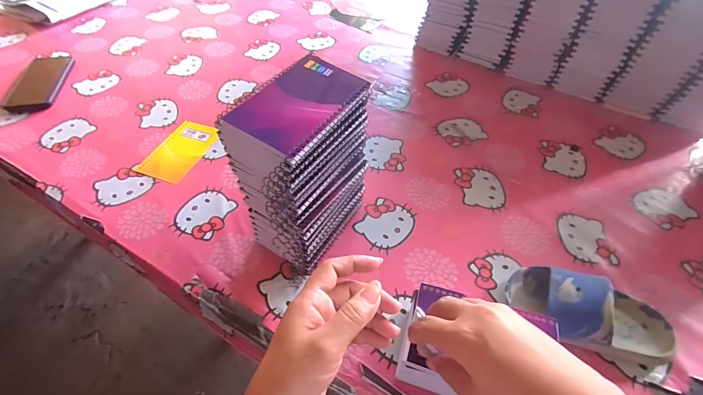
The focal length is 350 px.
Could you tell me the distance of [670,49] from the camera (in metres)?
0.56

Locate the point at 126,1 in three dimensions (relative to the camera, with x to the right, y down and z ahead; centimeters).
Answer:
(-56.3, -49.2, 88.1)

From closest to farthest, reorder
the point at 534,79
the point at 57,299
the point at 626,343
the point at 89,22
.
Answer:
the point at 626,343 → the point at 534,79 → the point at 89,22 → the point at 57,299

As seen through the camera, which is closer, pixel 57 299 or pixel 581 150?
pixel 581 150

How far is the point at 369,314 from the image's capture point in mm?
248

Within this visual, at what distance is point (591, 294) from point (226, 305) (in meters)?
0.41

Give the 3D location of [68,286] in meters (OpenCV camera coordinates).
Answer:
(-1.080, 0.341, 1.341)

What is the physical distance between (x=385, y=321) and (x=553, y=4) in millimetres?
621

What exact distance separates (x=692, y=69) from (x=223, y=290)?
0.78m

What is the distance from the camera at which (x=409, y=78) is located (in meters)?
0.71

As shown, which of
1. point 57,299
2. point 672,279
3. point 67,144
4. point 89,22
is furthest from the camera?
point 57,299

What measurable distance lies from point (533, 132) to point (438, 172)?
8.24 inches

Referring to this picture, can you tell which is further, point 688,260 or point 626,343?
point 688,260

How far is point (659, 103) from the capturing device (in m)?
0.62

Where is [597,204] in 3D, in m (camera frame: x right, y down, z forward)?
(0.364, 0.010, 0.521)

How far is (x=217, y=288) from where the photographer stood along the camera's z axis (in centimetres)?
42.3

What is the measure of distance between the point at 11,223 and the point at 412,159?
149.8 cm

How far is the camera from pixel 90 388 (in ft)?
3.75

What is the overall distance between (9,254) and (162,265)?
1342 millimetres

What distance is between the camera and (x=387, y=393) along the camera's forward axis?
362 millimetres

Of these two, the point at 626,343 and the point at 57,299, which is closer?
the point at 626,343

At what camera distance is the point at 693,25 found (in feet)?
1.73

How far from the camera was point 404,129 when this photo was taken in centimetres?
61.3
